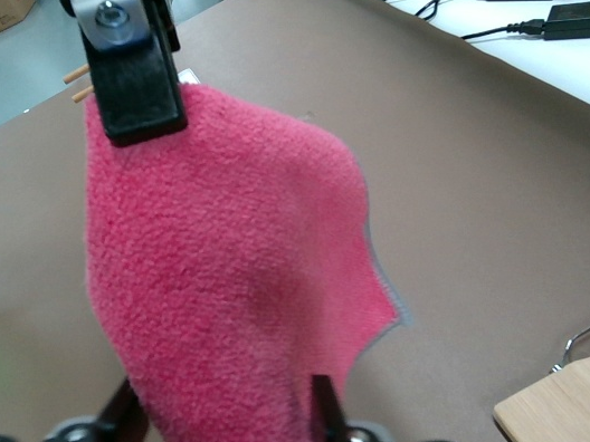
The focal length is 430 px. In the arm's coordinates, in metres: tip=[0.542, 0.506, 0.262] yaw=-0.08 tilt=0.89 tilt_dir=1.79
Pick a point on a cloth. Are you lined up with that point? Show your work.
Cloth: at (224, 269)
Where the gripper would land if lowered straight down: (231, 394)
Gap right in the image ≈ 0.021 m
Gap up in the image ≈ 0.015 m
Image right, in the arm's axes = (cos(yaw), sin(yaw)) = (cos(-0.08), sin(-0.08)) = (0.997, -0.080)
Image up, in the arm's axes = (-sin(yaw), cos(yaw)) = (0.080, 0.997)
Move = gap right × image right + gap up × image up = 0.021 × (0.997, -0.080) + 0.015 × (0.080, 0.997) = (0.022, 0.013) m
New position = tip + move = (0.542, 0.506) + (0.022, 0.013) = (0.564, 0.519) m
Length of the move = √(0.022² + 0.013²) = 0.026 m
Lined up (within 0.02 m)? 0.026 ≥ 0.02, so no
